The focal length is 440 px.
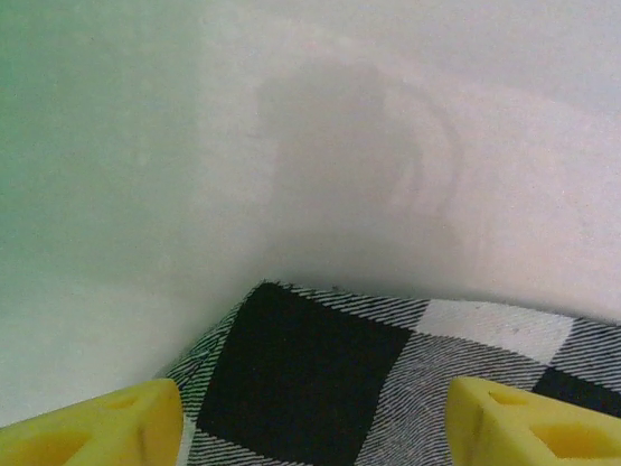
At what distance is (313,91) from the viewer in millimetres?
99

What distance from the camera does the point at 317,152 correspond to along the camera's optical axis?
0.337ft

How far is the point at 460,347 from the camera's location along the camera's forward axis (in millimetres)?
108

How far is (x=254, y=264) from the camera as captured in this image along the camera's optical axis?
0.360ft

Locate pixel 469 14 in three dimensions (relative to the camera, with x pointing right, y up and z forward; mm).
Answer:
(34, 47, 95)

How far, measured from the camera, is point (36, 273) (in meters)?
0.111

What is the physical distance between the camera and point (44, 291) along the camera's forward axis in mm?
112

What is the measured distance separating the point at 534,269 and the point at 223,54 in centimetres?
9.0

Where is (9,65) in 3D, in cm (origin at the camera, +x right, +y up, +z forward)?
(-6.9, 3.8, 9.9)

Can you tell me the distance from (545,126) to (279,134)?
0.200 feet

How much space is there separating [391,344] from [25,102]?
103mm

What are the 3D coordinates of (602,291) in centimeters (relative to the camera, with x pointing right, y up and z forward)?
(7.3, -1.5, 11.0)

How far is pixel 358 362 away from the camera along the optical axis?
10.4cm

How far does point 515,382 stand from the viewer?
0.355ft

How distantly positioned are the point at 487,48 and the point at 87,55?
89 mm

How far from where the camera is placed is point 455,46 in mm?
97

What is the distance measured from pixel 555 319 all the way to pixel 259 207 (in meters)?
0.079

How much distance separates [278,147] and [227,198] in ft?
0.057
